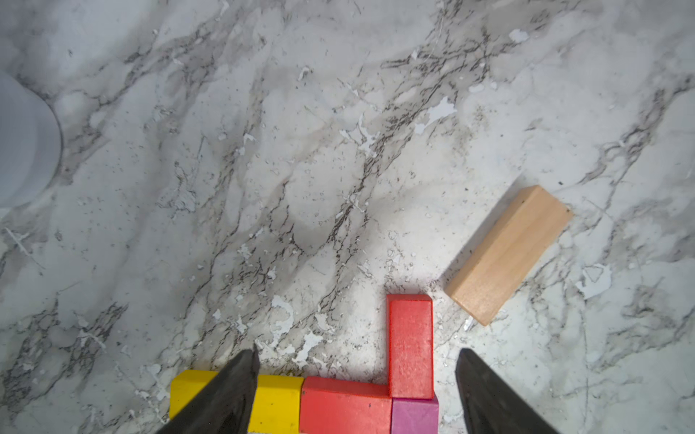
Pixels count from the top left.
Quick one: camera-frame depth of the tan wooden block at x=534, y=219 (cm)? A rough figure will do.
approx. 16 cm
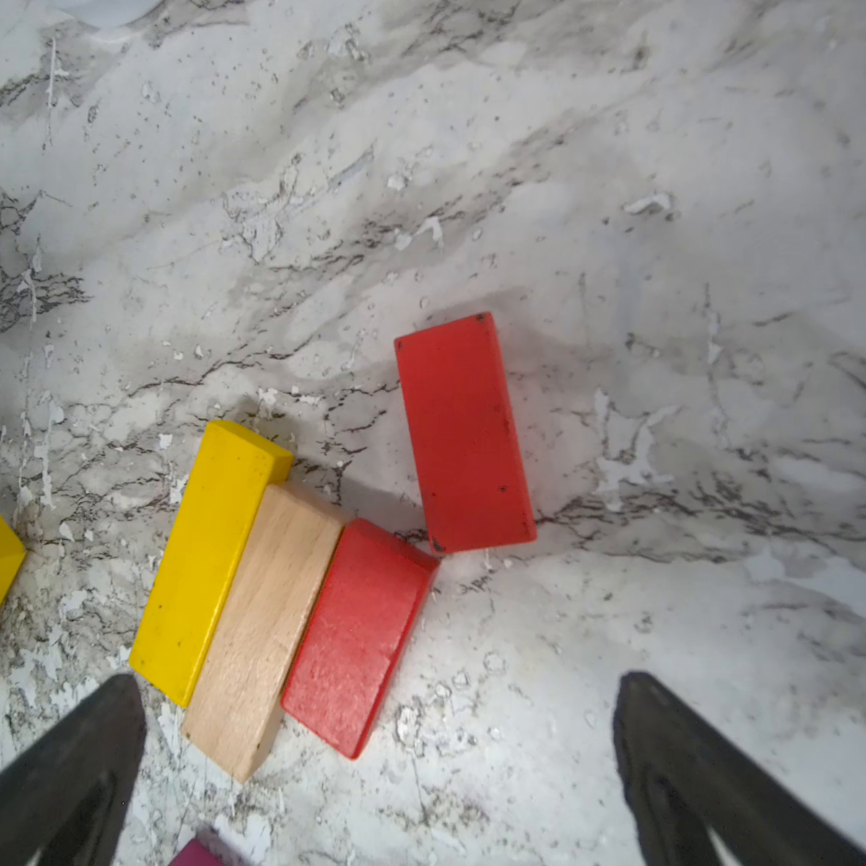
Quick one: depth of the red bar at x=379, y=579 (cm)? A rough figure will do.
approx. 15 cm
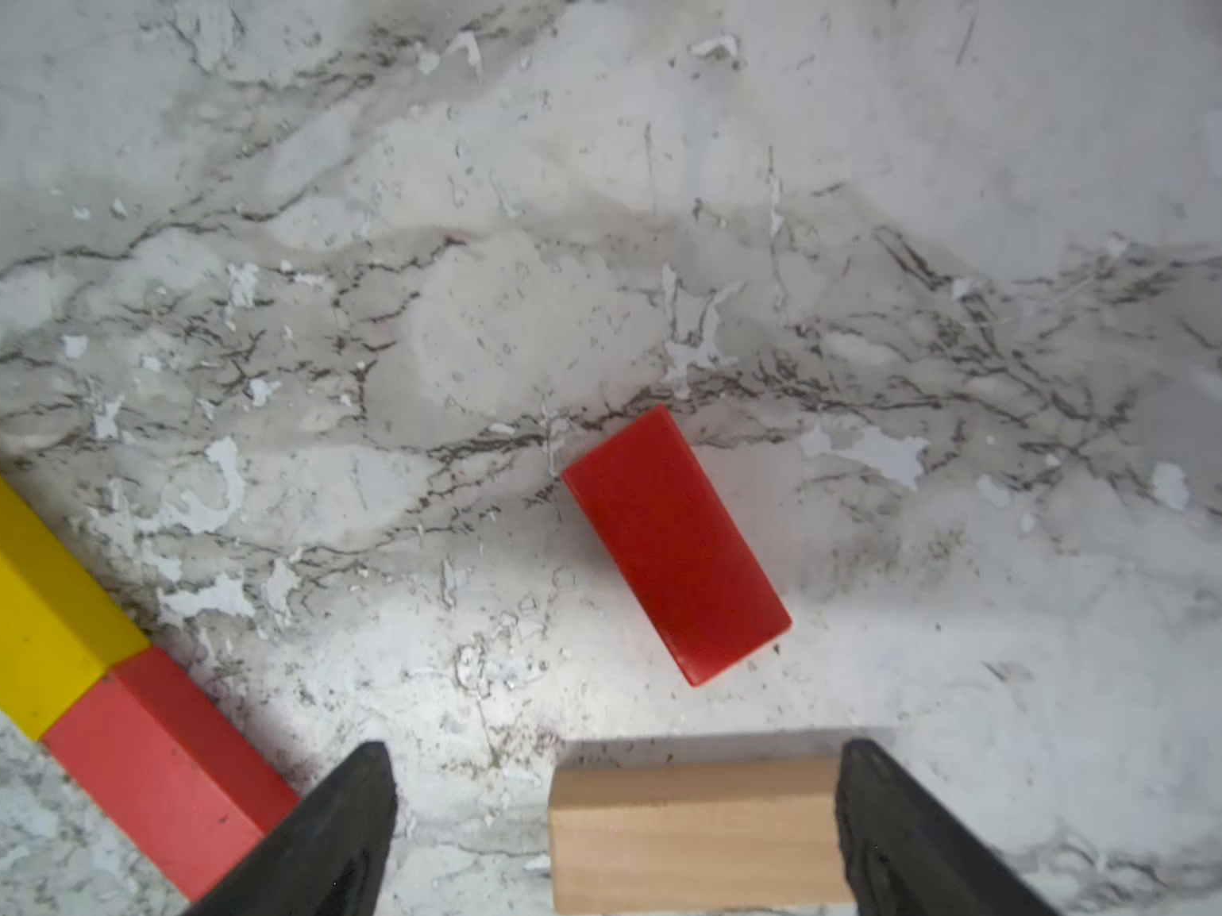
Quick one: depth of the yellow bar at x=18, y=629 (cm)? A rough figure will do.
approx. 13 cm
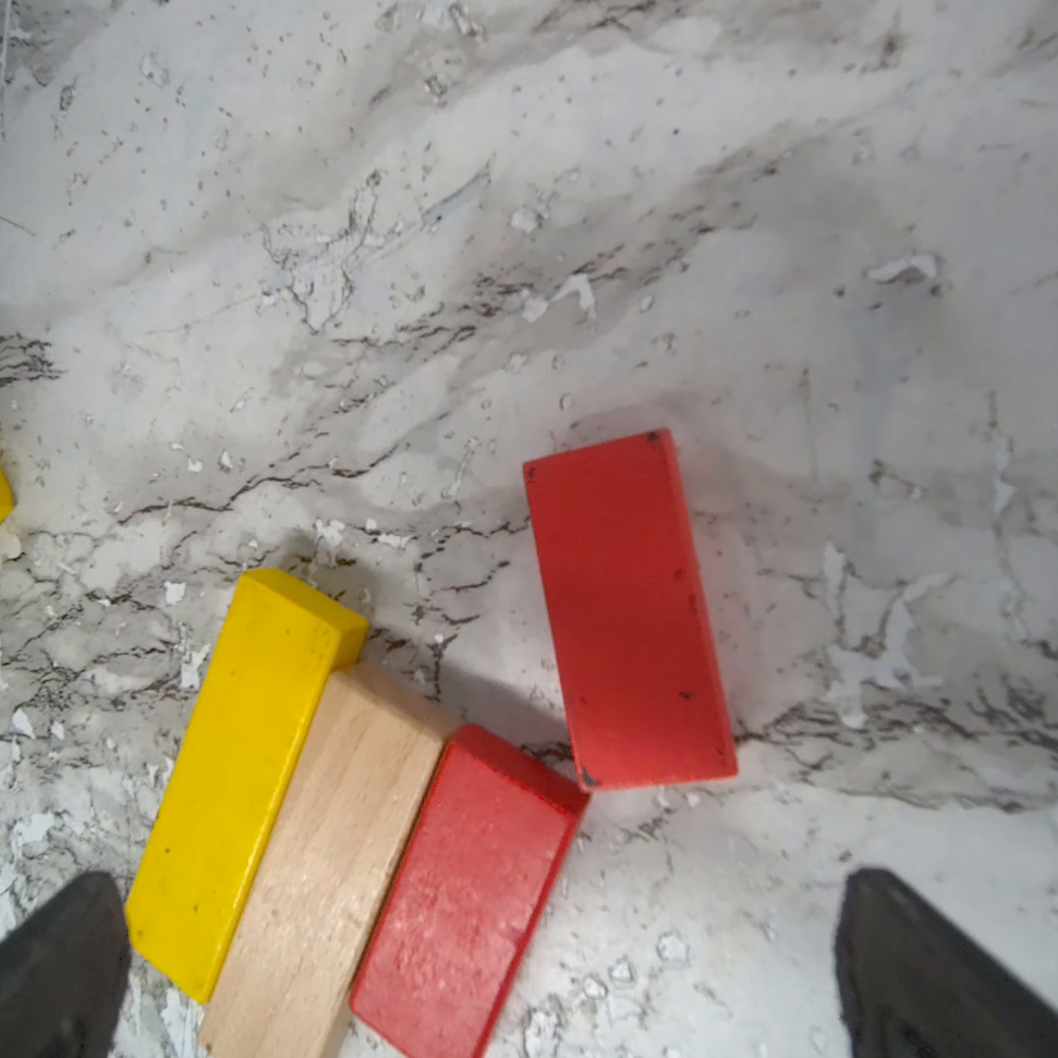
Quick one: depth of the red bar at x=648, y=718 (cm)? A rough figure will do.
approx. 14 cm
